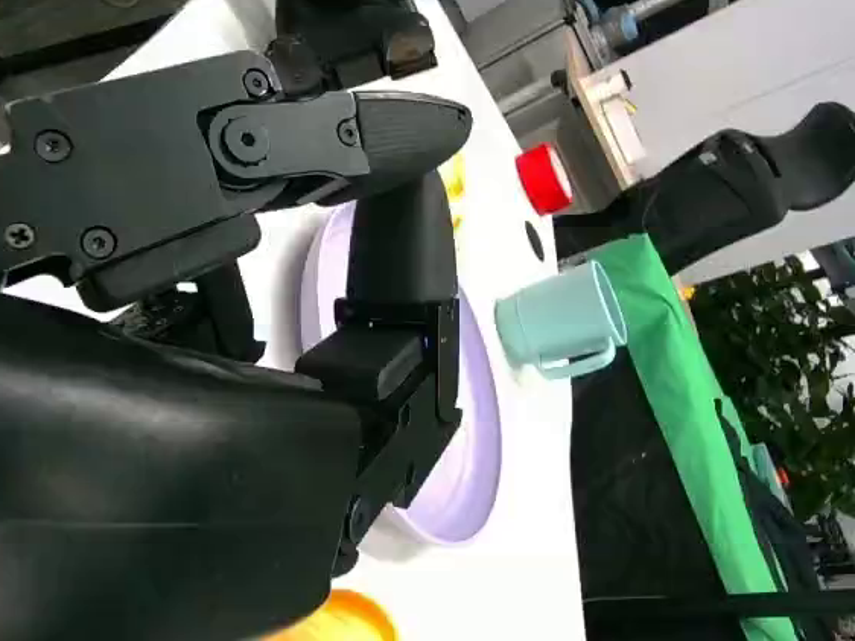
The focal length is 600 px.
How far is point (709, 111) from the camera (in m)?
1.93
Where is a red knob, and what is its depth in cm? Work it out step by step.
Pixel: (545, 175)
Edges: (530, 148), (558, 212)
Apparent span = √((558 − 530)² + (212 − 148)²) = 70 px
Actual span ≈ 9.6 cm
Depth = focal length × actual span / apparent span = 600 × 9.6 / 70 = 82.3 cm
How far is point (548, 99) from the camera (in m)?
1.87
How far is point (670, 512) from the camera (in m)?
0.79
